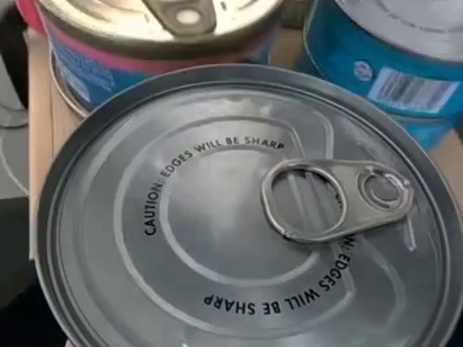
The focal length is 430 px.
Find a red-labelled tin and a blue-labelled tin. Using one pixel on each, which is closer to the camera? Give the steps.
Red-labelled tin: pixel (158, 1), depth ≈ 12.1 cm
Blue-labelled tin: pixel (426, 28), depth ≈ 15.5 cm
Depths: 12.1 < 15.5
Closer: red-labelled tin
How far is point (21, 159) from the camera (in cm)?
130.3
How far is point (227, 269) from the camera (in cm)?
7.8
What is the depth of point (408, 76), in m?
0.156
